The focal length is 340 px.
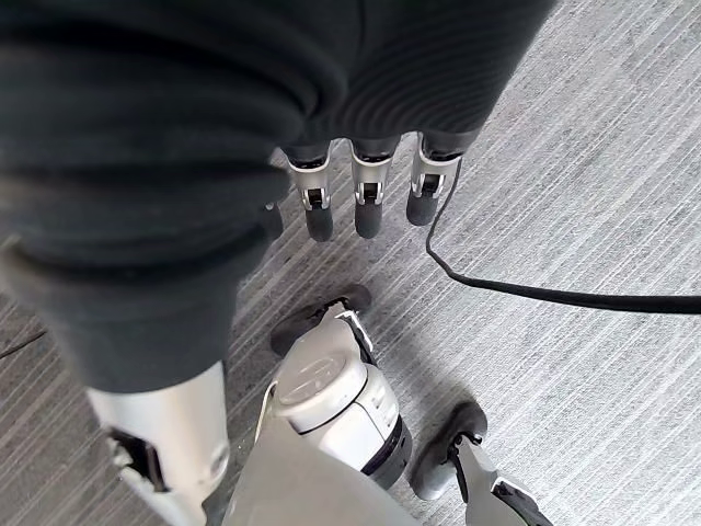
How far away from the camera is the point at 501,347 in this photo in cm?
62.6

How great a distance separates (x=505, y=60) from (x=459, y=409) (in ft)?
2.15

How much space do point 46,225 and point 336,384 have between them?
22.6 cm

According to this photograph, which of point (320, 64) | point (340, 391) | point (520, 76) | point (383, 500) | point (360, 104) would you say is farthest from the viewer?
point (520, 76)

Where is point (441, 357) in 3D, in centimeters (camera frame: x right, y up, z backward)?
(19.5, -13.9, -62.3)

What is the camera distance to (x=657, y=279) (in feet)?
2.05

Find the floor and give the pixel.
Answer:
(570, 175)

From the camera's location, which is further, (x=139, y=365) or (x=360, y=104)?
(x=360, y=104)

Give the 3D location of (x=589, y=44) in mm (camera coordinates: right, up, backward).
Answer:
(425, 393, -568)

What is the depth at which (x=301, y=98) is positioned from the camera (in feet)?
0.20

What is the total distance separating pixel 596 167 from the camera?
0.59m

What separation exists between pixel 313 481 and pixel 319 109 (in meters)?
0.19

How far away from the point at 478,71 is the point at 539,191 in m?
0.62

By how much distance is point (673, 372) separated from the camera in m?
0.65

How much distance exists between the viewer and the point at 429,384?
2.061 feet

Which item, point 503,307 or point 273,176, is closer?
point 273,176

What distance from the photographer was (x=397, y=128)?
10.1cm

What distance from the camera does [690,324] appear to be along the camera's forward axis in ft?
2.09
